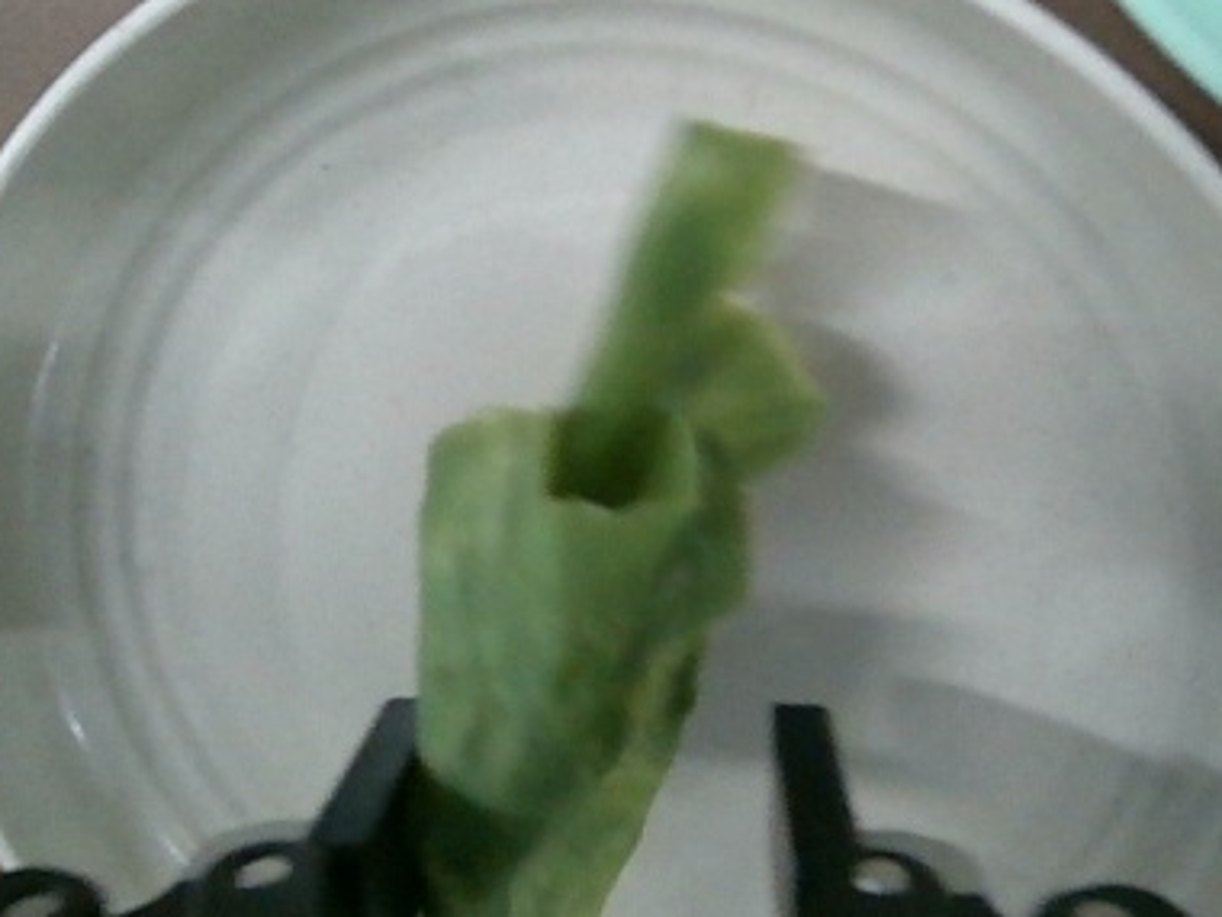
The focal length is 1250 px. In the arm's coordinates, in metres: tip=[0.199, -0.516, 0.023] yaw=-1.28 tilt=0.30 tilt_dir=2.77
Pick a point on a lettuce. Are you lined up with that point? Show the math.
Lettuce: at (593, 648)
Spot straight below the gripper: (604, 810)
Error right in the image ~ 0.005 m
Error up in the image ~ 0.038 m
Image right, in the arm's axes = (cos(yaw), sin(yaw)) = (cos(-1.28), sin(-1.28)) = (0.287, -0.958)
Image up, in the arm's axes = (-sin(yaw), cos(yaw)) = (0.958, 0.287)
Move = error right * image right + error up * image up = 0.005 * (0.287, -0.958) + 0.038 * (0.958, 0.287) = (0.038, 0.006) m
New position = tip + move = (0.199, -0.516) + (0.038, 0.006) = (0.237, -0.510) m
Length of the move = sqrt(0.038**2 + 0.006**2) = 0.038 m
Lined up (within 0.02 m)? 0.038 >= 0.02, so no
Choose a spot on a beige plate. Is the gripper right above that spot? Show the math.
Beige plate: at (226, 390)
Spot straight below the gripper: (604, 810)
Error right in the image ~ -0.057 m
Error up in the image ~ 0.050 m
Image right, in the arm's axes = (cos(yaw), sin(yaw)) = (cos(-1.28), sin(-1.28)) = (0.287, -0.958)
Image up, in the arm's axes = (-sin(yaw), cos(yaw)) = (0.958, 0.287)
Move = error right * image right + error up * image up = -0.057 * (0.287, -0.958) + 0.050 * (0.958, 0.287) = (0.032, 0.069) m
New position = tip + move = (0.199, -0.516) + (0.032, 0.069) = (0.231, -0.447) m
Length of the move = sqrt(0.032**2 + 0.069**2) = 0.076 m
Lined up (within 0.02 m)? 0.076 >= 0.02, so no
